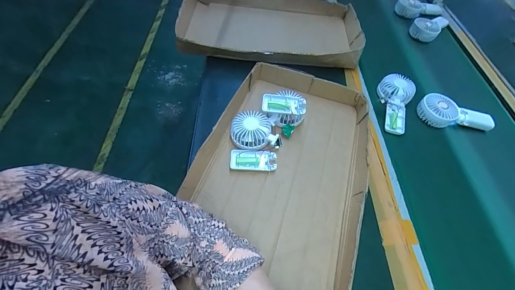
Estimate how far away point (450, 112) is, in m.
0.609
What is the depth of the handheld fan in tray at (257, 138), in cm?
53.3
